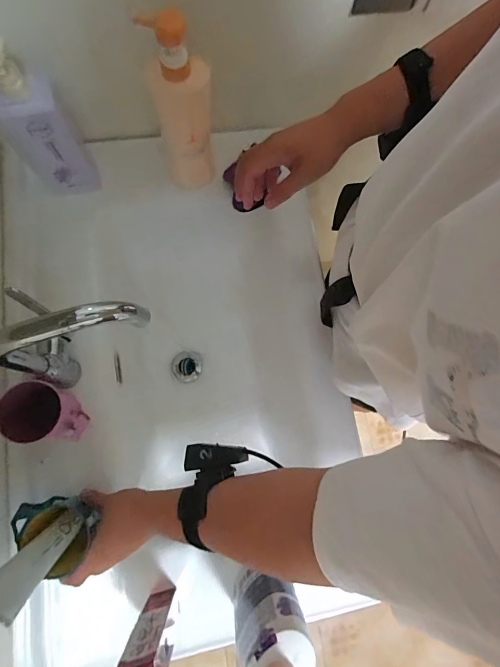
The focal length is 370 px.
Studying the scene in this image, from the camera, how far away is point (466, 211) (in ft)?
0.69

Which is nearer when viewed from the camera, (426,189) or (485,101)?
(485,101)

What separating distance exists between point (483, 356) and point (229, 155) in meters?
0.65

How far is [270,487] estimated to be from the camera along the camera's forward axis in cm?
38.3

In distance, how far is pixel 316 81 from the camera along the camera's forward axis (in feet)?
1.85

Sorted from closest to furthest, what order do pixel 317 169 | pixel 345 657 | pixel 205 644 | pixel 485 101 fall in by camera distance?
1. pixel 485 101
2. pixel 317 169
3. pixel 205 644
4. pixel 345 657

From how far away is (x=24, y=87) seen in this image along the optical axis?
0.46m

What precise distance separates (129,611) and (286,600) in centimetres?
27.7

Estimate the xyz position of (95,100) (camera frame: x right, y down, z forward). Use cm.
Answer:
(-23.6, -36.4, 57.0)

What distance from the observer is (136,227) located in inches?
29.07

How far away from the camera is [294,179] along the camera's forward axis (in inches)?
16.90

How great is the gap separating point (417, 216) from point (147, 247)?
607mm

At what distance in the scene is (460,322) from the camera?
208 mm

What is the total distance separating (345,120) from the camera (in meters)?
0.40

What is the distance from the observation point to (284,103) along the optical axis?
59.4 cm

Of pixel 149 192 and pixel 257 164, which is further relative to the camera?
pixel 149 192

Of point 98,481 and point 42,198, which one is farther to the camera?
point 98,481

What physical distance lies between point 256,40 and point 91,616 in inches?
32.69

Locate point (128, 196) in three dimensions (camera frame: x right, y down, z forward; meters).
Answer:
(-0.223, -0.264, 0.699)

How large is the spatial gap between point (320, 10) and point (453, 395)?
1.747 feet

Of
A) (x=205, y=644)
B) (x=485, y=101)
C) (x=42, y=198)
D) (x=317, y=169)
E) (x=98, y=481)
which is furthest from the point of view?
(x=98, y=481)

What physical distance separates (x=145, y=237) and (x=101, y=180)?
130 mm

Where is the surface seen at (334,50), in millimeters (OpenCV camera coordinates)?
(127, -425, 524)
